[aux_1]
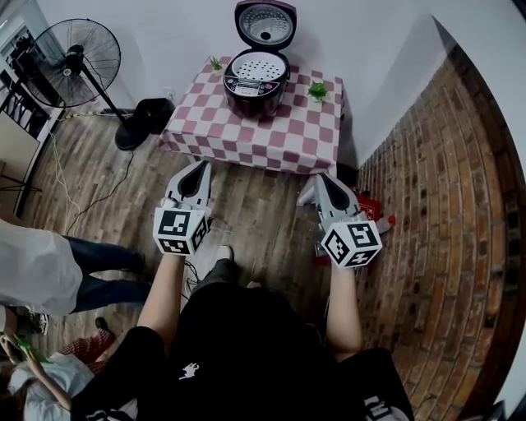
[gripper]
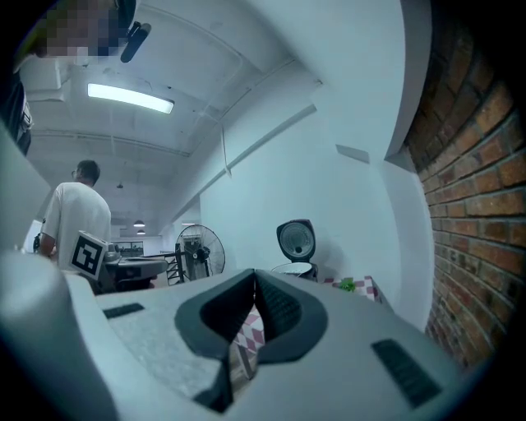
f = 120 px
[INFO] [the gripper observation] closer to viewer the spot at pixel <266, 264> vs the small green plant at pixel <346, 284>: the small green plant at pixel <346, 284>
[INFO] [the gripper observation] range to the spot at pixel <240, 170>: 58.2 inches
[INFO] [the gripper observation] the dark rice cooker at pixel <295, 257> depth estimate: 31.0 inches
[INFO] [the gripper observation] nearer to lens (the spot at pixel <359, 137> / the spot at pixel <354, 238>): the spot at pixel <359, 137>
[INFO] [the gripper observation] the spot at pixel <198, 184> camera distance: 86.6 inches
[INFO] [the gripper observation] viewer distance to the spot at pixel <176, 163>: 119.3 inches
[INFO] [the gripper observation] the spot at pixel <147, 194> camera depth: 156.1 inches
